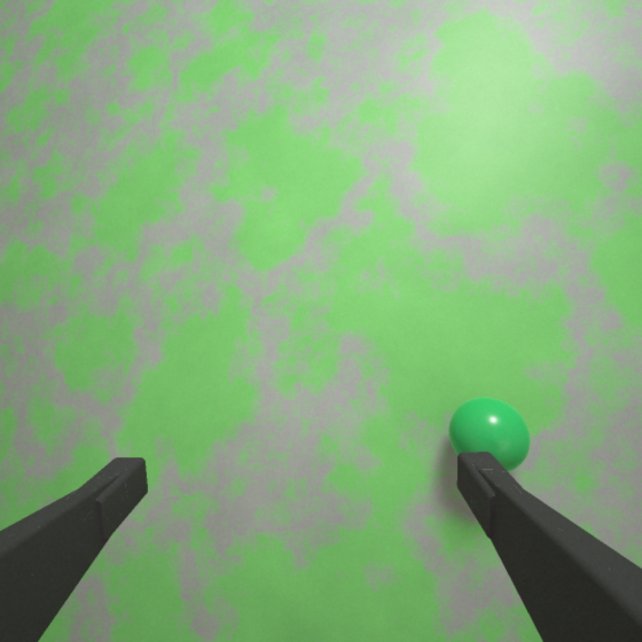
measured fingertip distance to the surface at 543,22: 35.1 cm.
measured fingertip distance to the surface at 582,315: 21.3 cm.
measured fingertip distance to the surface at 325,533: 16.9 cm.
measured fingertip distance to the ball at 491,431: 12.8 cm.
